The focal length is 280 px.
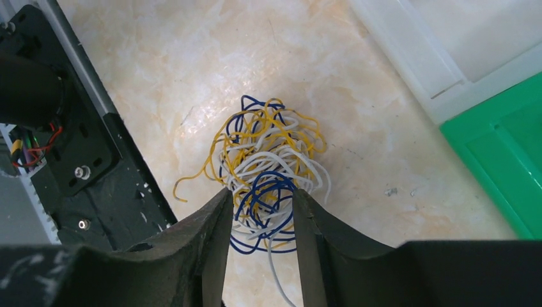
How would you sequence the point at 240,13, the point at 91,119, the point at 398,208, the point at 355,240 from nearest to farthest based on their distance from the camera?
the point at 355,240
the point at 398,208
the point at 240,13
the point at 91,119

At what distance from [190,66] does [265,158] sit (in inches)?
4.82

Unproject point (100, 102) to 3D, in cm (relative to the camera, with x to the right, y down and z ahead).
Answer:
(-16.7, -5.2, 26.9)

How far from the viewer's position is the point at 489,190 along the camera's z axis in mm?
160

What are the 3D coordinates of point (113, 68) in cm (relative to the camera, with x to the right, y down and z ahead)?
(-15.4, -8.5, 26.8)

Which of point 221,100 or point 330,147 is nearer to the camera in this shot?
point 330,147

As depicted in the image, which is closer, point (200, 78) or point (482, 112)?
point (482, 112)

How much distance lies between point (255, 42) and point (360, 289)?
217 millimetres

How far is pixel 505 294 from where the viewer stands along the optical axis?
0.03 meters

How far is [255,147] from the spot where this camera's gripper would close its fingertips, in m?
0.05

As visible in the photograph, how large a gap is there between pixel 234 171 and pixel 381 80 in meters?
0.13

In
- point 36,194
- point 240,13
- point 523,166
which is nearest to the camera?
point 523,166

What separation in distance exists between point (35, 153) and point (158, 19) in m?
0.18

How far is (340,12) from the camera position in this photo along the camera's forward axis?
8.39 inches

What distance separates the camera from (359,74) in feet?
0.69

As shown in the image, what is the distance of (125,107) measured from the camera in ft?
0.86

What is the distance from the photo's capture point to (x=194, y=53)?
0.804 ft

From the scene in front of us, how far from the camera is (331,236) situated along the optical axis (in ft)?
0.27

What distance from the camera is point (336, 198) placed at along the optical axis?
212 mm

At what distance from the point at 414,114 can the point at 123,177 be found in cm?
25.5

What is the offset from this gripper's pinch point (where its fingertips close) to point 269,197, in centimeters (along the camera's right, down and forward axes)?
(0.3, 0.9, 4.5)

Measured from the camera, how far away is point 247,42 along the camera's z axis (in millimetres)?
232

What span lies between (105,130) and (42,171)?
8.7 cm

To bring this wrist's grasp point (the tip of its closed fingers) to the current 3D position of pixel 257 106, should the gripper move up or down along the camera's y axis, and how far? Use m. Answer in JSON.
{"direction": "up", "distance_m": 0.061}

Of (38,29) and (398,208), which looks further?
(38,29)

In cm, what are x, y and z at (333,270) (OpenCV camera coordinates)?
(1.4, 2.6, 6.1)

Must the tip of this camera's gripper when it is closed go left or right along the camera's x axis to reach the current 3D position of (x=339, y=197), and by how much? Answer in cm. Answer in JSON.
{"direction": "right", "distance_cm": 5.6}
